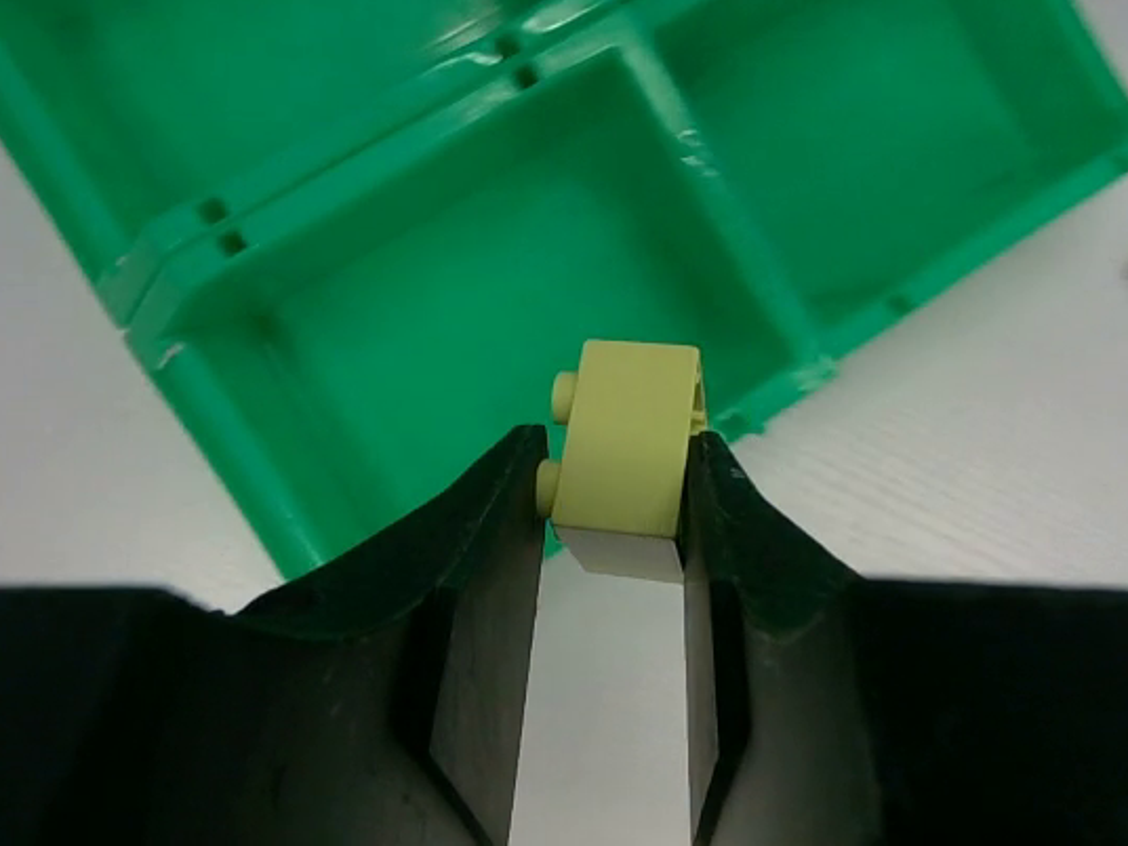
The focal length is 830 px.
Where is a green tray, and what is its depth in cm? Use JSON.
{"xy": [394, 133], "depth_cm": 22.2}
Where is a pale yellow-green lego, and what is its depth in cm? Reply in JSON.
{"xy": [628, 438], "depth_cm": 12.7}
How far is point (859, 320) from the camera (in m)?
0.244
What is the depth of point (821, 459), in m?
0.328
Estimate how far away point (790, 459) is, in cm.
32.5
